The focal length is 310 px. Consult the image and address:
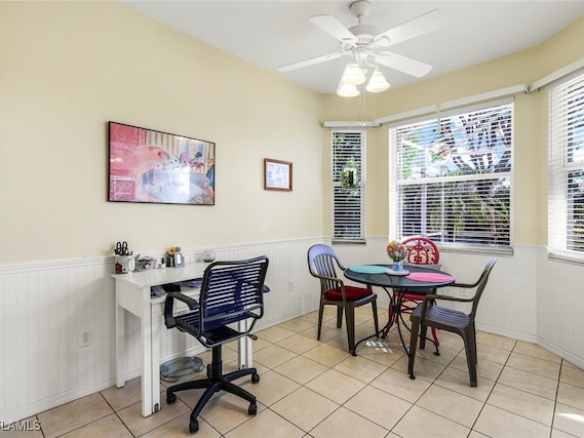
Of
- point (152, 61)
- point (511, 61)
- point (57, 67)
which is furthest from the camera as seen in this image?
point (511, 61)

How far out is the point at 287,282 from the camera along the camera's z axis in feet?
12.1

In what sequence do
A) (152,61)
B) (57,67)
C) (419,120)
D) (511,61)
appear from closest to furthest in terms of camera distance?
(57,67), (152,61), (511,61), (419,120)

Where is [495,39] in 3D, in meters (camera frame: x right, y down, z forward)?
(1.89, -1.67, 2.80)

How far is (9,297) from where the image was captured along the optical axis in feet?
6.26

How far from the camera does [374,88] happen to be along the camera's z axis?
249 centimetres

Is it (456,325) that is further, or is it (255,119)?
(255,119)

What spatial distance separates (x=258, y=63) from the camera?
3.29m

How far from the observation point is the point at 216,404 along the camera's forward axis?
6.83 feet

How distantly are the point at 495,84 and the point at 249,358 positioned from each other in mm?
3637

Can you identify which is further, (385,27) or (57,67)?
(385,27)

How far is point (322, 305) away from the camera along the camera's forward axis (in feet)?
10.1

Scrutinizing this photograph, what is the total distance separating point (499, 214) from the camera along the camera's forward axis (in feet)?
10.6

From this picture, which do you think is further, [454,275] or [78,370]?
[454,275]

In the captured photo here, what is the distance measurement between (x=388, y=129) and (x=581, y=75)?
6.21ft

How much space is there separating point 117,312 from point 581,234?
381 centimetres

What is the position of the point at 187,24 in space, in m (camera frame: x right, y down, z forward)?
(-0.89, -1.66, 2.62)

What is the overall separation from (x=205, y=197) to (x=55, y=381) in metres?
1.71

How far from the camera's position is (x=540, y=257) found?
2911 mm

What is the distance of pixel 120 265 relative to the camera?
2253mm

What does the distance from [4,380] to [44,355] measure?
208 mm

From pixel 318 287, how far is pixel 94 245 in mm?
2683

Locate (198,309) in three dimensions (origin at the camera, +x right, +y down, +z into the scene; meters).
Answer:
(-0.57, 0.55, 1.89)
